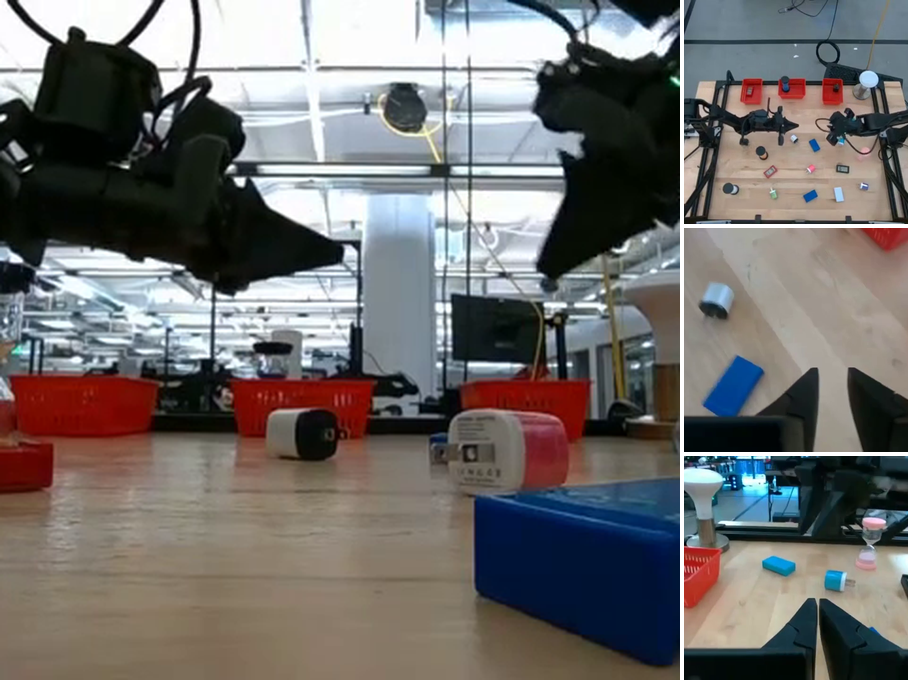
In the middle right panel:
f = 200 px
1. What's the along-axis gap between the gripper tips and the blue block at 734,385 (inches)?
Approx. 3.3 inches
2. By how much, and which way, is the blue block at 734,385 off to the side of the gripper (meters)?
Left: 0.093 meters
